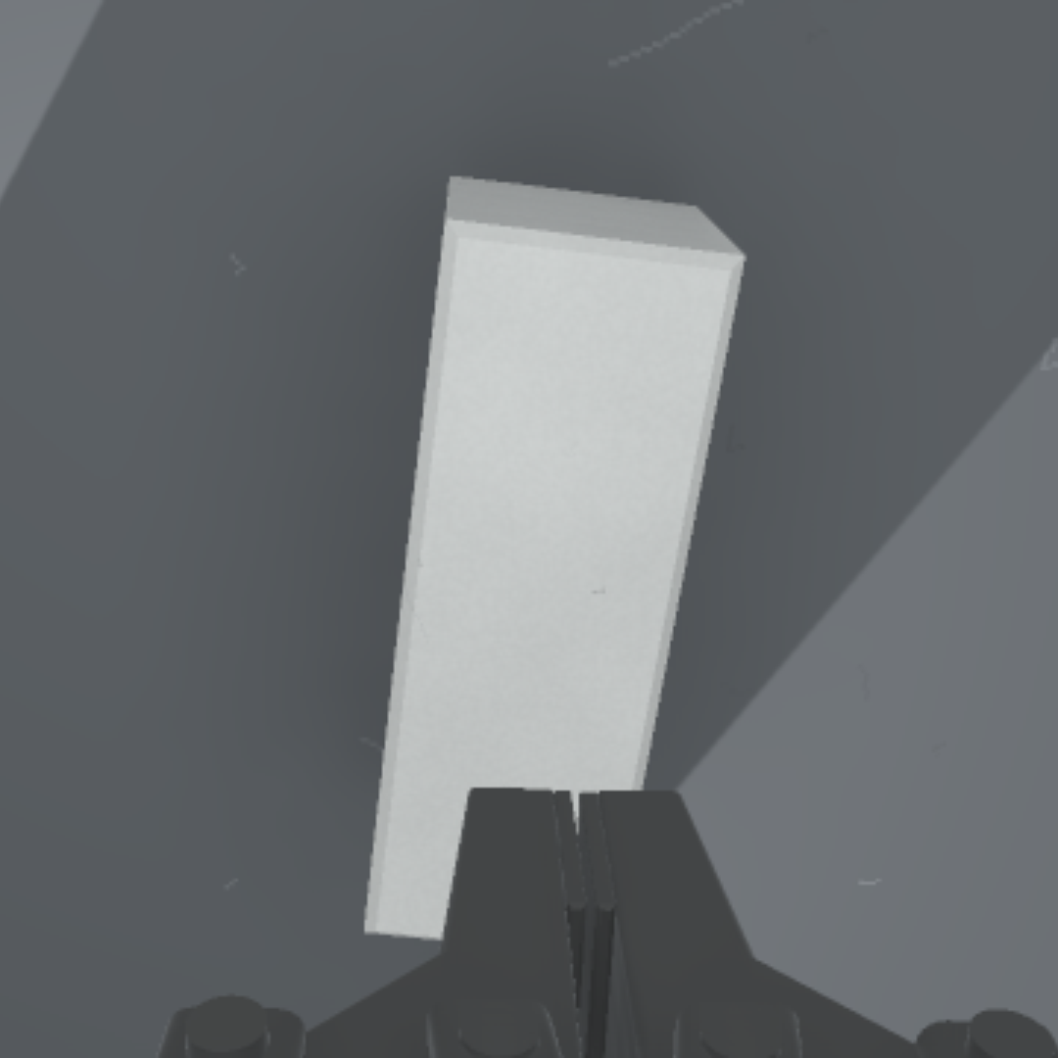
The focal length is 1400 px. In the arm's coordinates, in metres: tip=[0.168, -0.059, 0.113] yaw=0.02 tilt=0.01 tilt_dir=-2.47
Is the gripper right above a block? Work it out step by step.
Block: pixel (545, 512)
Where the gripper would land: (539, 632)
Gap right in the image: about -0.001 m
Gap up in the image: about 0.014 m
Image right, in the arm's axes = (cos(yaw), sin(yaw)) = (cos(0.02), sin(0.02)) = (1.000, 0.020)
Image up, in the arm's axes = (-sin(yaw), cos(yaw)) = (-0.020, 1.000)
Move = gap right * image right + gap up * image up = -0.001 * (1.000, 0.020) + 0.014 * (-0.020, 1.000) = (-0.001, 0.014) m
New position = tip + move = (0.168, -0.059) + (-0.001, 0.014) = (0.167, -0.045) m
Distance to move = sqrt((-0.001)^2 + 0.014^2) = 0.014 m
Lined up (within 0.02 m)? 0.014 < 0.02, so yes
